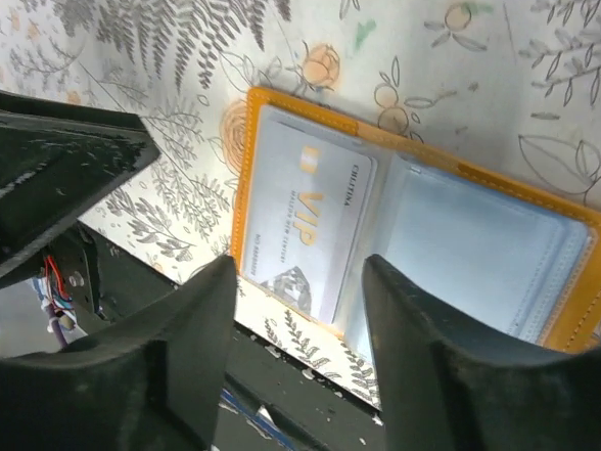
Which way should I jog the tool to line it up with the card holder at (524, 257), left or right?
right
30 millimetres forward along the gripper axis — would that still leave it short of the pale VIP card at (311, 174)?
yes
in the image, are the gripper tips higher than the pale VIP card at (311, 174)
no
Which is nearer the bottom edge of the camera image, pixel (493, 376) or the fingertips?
pixel (493, 376)
